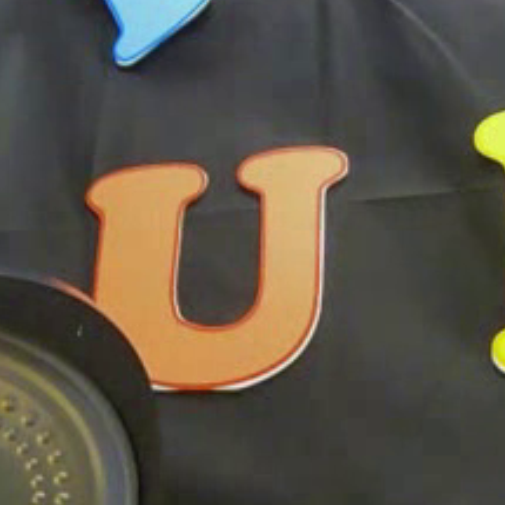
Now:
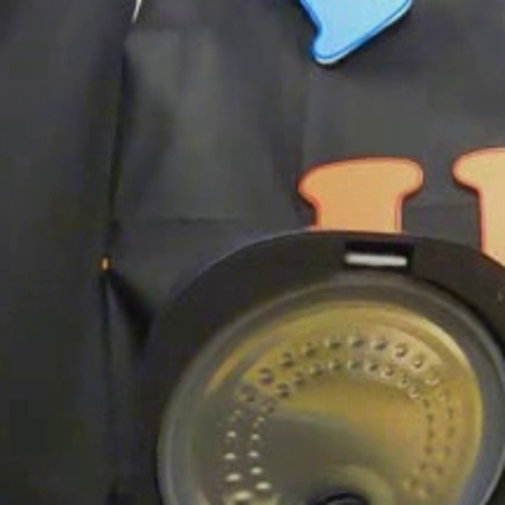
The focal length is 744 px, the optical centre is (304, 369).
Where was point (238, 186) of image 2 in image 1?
[29, 197]
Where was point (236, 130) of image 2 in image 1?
[33, 138]
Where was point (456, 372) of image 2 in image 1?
[54, 412]
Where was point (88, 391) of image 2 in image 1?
out of view
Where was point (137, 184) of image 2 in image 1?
out of view
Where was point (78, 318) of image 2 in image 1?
out of view
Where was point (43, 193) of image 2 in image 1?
out of view
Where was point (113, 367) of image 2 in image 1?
out of view
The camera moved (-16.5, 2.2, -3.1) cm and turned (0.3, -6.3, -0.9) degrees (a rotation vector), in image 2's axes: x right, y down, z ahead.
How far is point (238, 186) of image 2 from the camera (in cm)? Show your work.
In image 1: (29, 197)
Lens distortion: too large to triangulate
Depth ≈ 98.5 cm
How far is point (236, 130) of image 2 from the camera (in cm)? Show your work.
In image 1: (33, 138)
Lens distortion: too large to triangulate
Depth ≈ 100.8 cm
